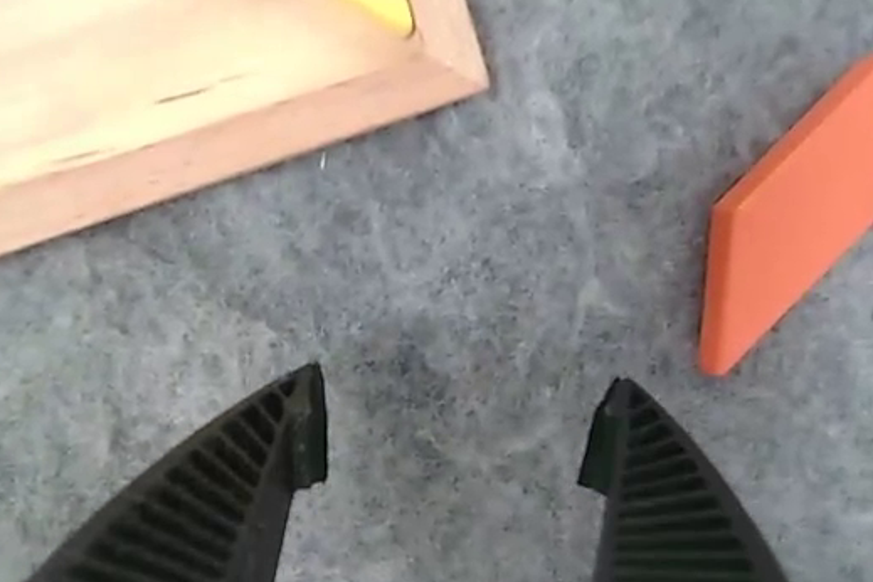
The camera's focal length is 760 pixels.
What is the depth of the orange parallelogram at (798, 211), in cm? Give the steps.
True span ≈ 2.7 cm
Edge pixels: (752, 166), (842, 254)
Span in pixels = √((842 - 752)² + (254 - 166)²) = 126 px
Distance = focal length · true span / span in pixels = 760 · 2.7 / 126 = 16.3 cm
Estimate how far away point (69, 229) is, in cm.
13.2
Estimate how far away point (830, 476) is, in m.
0.175
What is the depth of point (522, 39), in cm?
14.9
